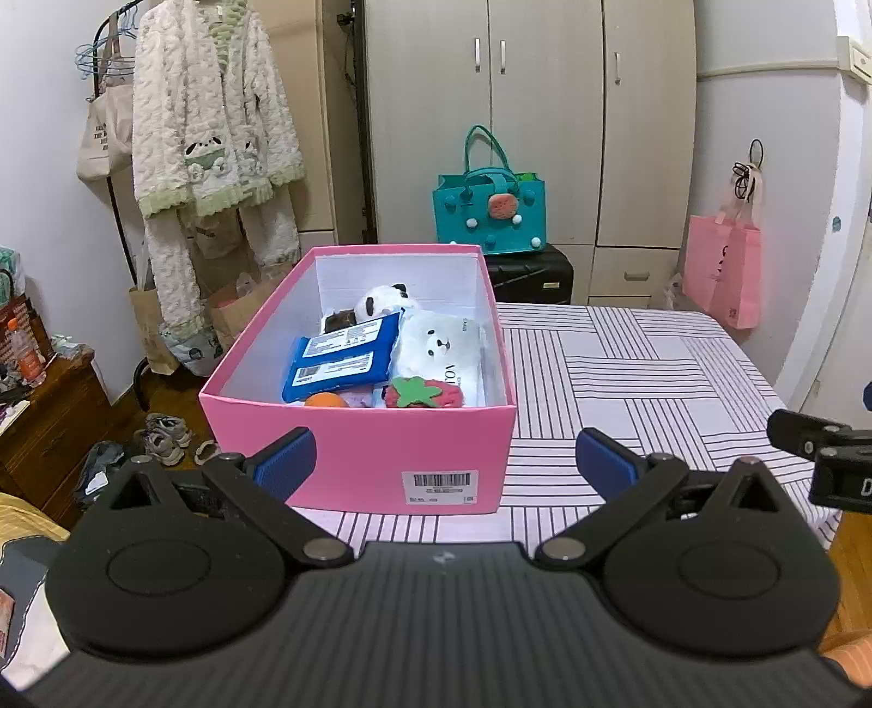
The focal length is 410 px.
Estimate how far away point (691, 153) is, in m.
1.077
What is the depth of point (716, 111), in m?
0.925
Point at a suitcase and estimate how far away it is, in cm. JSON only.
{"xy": [532, 275], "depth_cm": 107.2}
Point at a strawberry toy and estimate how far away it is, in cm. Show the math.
Position in the image: (423, 394)
Edges: (383, 392), (462, 392)
Span in pixels = 462 - 383 = 79 px
True span ≈ 6.3 cm
Distance from the camera = focal length * true span / span in pixels = 410 * 6.3 / 79 = 32.7 cm
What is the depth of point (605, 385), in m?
0.416
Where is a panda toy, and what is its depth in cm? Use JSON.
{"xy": [382, 300], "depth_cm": 43.8}
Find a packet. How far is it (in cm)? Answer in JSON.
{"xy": [341, 360], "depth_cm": 38.2}
